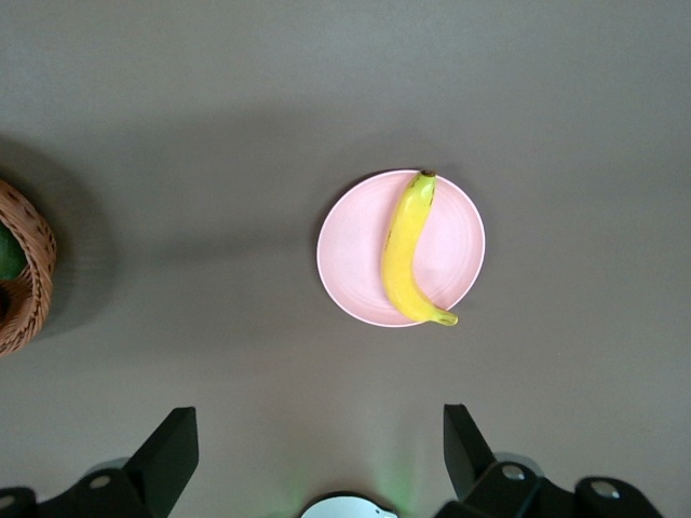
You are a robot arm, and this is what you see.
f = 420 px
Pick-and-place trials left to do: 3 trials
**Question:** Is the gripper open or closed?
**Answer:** Open

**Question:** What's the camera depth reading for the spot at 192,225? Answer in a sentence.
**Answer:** Looking through the camera, the spot at 192,225 is about 48.5 cm away.

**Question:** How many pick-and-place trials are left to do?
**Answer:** 3 trials

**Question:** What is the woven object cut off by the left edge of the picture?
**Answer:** A brown basket

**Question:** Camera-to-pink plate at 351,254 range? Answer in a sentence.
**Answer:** Judging by eye, the pink plate at 351,254 is 50.2 cm from the camera.

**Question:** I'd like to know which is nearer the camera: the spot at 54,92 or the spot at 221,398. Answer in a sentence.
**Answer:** The nearer to the camera, of the spot at 54,92 and the spot at 221,398, is the spot at 54,92.

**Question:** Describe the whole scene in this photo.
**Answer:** A yellow banana rests on a round pink plate on a plain grey surface. A woven brown basket with something green in it is partly visible at the left edge. Two black gripper fingers show at the bottom corners, with part of a white rounded object between them.

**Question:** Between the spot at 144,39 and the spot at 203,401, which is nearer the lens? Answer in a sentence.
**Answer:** Of the two, the spot at 203,401 and the spot at 144,39, the one nearest the camera is the spot at 144,39.

